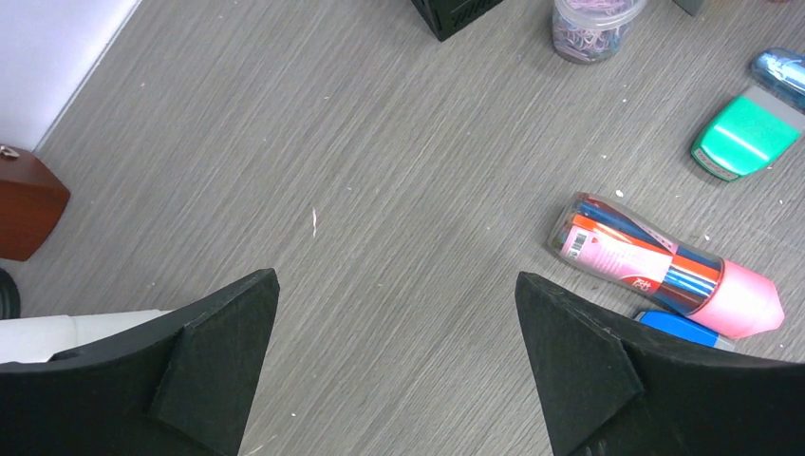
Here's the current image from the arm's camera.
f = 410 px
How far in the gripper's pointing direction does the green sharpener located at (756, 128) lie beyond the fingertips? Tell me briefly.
0.133 m more.
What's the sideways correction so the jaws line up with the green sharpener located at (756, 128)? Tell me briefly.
For the green sharpener located at (756, 128): 0.229 m right.
